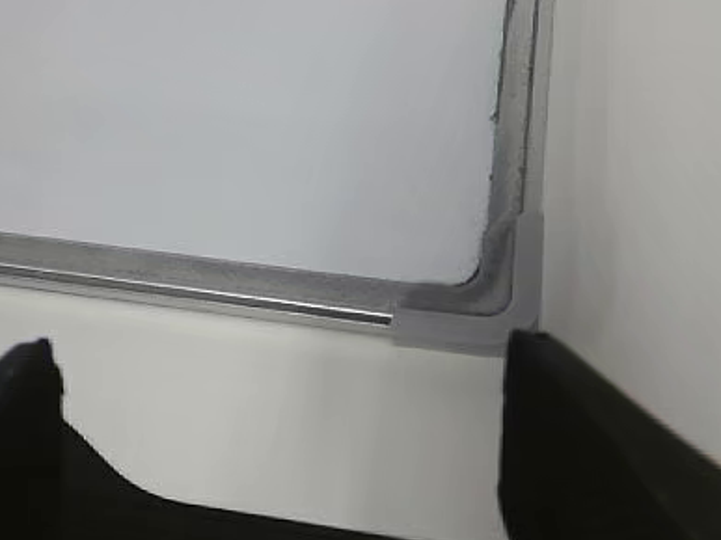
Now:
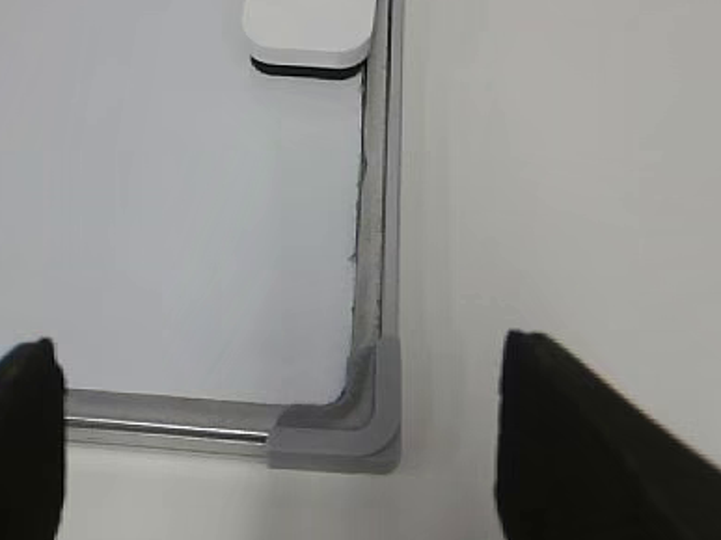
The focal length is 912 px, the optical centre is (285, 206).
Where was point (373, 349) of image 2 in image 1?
[512, 225]
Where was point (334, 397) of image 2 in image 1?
[466, 277]
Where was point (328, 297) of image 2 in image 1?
[463, 161]
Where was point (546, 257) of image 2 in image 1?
out of view
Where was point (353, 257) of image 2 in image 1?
[493, 117]
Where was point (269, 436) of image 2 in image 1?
[393, 318]
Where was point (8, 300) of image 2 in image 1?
[115, 156]
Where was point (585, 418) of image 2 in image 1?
on the gripper
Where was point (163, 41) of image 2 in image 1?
out of view
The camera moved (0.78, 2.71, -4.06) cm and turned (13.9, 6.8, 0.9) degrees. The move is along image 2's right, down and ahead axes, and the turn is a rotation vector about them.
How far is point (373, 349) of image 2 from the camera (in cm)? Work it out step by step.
In image 1: (512, 225)
Lens distortion: small
With the camera's turn undone = (512, 225) rotated by (-13.9, -6.8, -0.9) degrees = (407, 446)
Parallax in y = 446 − 349 = 97 px
Pixels from centre = 446 − 206 = 240 px
Depth = (focal length × move down − pixels from centre × move ahead) ÷ parallax = (912 × 2.71 − 240 × (-4.06)) ÷ 97 = (2471.52 − (-974.4)) ÷ 97 = 3445.92 ÷ 97 = 35.5 cm
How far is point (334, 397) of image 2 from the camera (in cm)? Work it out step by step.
In image 1: (466, 277)
Lens distortion: small
With the camera's turn undone = (466, 277) rotated by (-13.9, -6.8, -0.9) degrees = (364, 503)
Parallax in y = 503 − 397 = 106 px
Pixels from centre = 503 − 206 = 297 px
Depth = (focal length × move down − pixels from centre × move ahead) ÷ parallax = (912 × 2.71 − 297 × (-4.06)) ÷ 106 = (2471.52 − (-1205.82)) ÷ 106 = 3677.34 ÷ 106 = 34.7 cm
